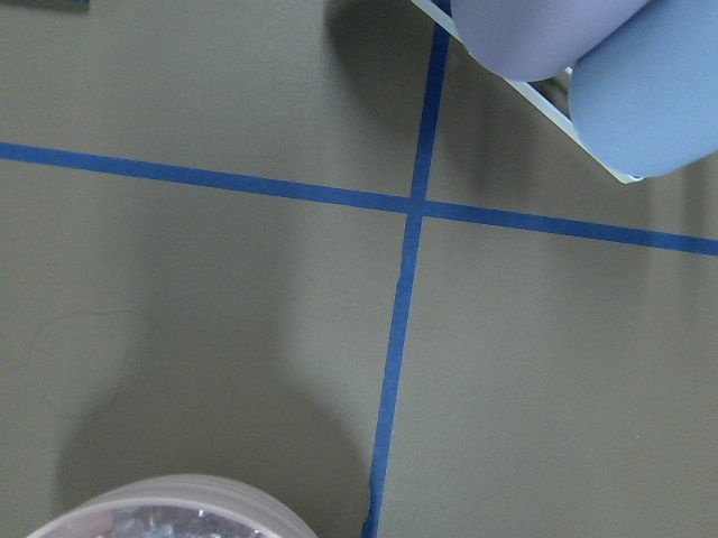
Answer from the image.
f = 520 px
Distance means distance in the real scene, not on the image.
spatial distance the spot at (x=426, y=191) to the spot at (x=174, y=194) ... 157 mm
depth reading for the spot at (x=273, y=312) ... 326 mm
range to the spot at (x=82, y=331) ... 325 mm
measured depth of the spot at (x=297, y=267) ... 325 mm
